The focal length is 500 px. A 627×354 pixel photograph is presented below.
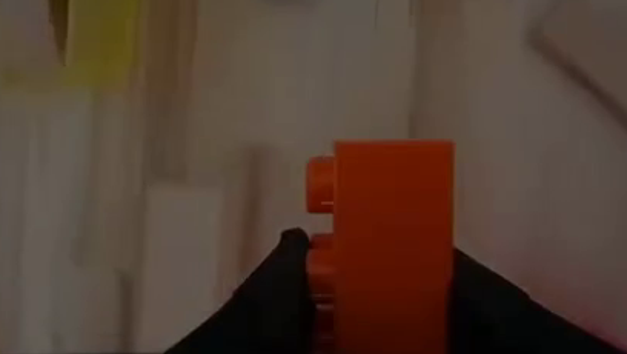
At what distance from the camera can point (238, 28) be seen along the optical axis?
10.09 inches

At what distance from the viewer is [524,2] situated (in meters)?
0.238

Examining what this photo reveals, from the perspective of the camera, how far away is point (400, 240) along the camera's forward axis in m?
0.078

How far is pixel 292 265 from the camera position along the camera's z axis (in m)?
0.087

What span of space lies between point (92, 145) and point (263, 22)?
113 millimetres

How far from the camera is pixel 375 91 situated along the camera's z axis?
0.250 m

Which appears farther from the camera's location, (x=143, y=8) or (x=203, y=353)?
(x=143, y=8)

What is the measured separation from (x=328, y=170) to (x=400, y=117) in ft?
0.564

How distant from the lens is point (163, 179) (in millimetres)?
267

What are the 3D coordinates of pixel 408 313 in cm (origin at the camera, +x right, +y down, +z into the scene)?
(1.5, 2.2, 7.9)

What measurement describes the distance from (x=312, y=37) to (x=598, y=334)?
20.8cm

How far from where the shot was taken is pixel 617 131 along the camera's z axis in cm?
23.7

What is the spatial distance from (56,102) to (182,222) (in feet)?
0.311

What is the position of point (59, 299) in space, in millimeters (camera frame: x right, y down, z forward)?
(-142, 68, 279)

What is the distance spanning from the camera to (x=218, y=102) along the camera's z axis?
260 millimetres

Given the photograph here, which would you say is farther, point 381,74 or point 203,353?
point 381,74

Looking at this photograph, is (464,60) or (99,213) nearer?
(464,60)

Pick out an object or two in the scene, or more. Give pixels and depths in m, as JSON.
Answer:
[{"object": "orange brick", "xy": [391, 262], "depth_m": 0.079}]
